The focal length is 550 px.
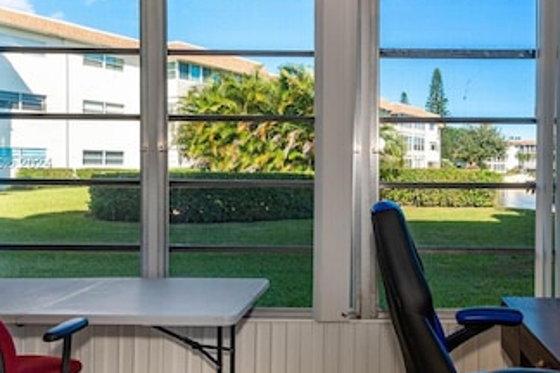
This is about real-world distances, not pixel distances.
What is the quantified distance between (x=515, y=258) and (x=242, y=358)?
1835 mm

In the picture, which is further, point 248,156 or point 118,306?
point 248,156

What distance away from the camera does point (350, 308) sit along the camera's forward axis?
344 cm

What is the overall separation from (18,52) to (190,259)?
1.74 metres

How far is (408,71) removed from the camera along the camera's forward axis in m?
3.44

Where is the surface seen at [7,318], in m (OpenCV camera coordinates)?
(-1.24, 0.61, 2.91)

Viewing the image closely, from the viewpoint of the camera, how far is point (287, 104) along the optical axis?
11.9ft

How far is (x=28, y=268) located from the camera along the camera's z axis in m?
3.97

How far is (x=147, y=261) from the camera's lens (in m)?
3.75

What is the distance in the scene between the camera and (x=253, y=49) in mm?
3620

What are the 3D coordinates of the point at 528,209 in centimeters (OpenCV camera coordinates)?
(159, 15, 333)

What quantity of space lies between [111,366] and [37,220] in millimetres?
1067

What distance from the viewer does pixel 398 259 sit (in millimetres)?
1708

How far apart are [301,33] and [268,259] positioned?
4.83 feet

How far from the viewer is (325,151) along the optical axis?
11.3 feet

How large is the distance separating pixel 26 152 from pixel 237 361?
1915mm

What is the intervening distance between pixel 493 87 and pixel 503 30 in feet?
1.22

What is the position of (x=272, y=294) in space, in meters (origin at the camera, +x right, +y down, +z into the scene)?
(-0.03, 0.70, 3.68)

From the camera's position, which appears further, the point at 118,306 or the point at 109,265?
the point at 109,265

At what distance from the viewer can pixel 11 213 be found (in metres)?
3.97
